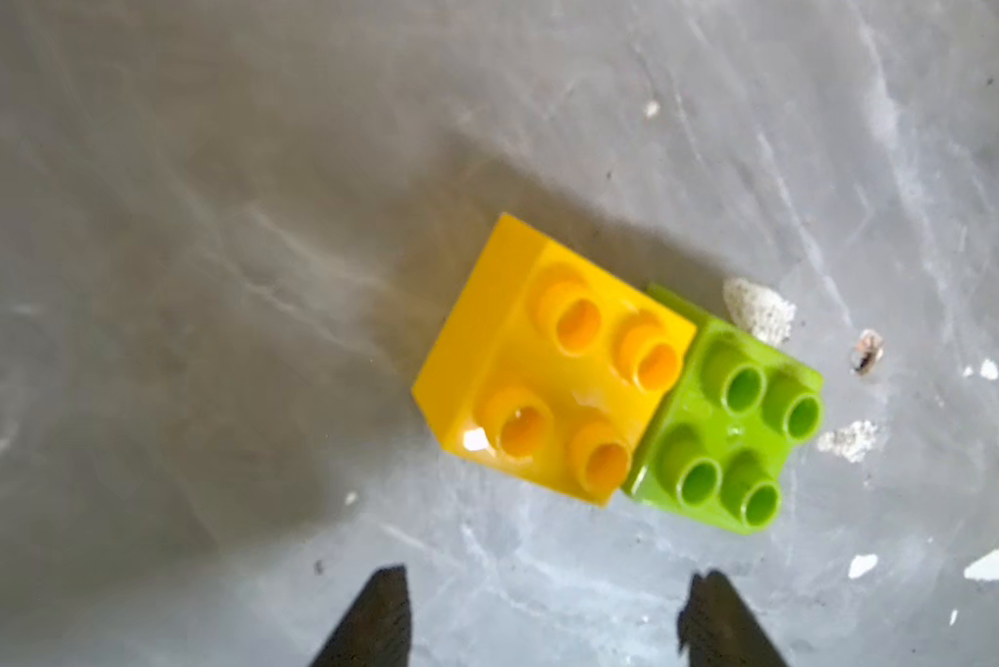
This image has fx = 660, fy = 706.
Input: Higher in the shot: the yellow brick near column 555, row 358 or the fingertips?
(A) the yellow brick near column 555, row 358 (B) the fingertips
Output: A
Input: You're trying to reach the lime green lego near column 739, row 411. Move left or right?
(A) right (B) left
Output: A
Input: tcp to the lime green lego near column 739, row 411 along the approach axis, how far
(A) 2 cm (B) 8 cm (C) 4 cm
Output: A
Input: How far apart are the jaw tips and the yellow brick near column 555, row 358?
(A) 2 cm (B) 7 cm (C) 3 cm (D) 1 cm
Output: C
